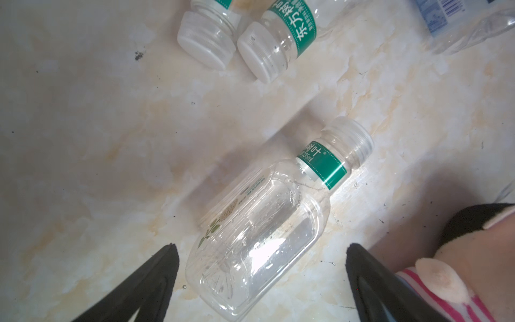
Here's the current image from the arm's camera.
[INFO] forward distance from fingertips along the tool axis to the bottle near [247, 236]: 1.0 inches.
